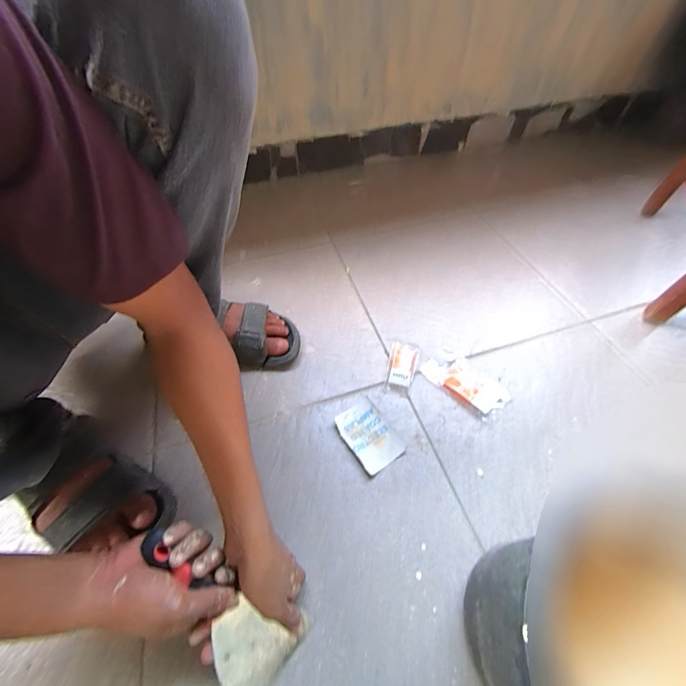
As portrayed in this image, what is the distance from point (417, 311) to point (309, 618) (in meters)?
0.49

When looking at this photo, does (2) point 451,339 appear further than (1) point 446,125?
No

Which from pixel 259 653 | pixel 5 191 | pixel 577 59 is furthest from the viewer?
pixel 577 59

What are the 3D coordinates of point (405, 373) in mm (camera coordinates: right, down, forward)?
(105, 51, 509)

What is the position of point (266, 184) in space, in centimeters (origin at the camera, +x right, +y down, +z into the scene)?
(-22.9, -47.6, 90.9)

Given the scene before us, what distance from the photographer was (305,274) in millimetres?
688

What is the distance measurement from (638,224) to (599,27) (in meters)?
0.81

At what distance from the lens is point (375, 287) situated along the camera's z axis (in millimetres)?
647

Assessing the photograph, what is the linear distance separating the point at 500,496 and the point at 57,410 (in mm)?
570

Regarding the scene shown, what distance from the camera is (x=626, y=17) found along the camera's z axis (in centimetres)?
96.9

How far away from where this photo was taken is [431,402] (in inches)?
19.42

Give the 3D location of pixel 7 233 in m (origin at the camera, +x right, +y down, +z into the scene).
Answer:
(-0.194, -0.063, 0.175)

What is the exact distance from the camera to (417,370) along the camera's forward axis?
522 millimetres

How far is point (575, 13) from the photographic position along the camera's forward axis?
1.02 m

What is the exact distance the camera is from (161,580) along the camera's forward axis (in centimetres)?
27.5

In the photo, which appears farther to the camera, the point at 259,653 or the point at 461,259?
the point at 461,259

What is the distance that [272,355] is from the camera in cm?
52.0

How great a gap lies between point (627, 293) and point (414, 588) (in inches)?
27.55

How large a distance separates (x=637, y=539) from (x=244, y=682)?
1.535 feet

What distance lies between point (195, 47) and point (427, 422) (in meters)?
0.48

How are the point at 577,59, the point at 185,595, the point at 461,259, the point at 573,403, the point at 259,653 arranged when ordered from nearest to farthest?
the point at 185,595
the point at 259,653
the point at 573,403
the point at 461,259
the point at 577,59

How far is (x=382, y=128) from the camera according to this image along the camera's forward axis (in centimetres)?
90.8

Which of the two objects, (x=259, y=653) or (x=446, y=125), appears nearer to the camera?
(x=259, y=653)
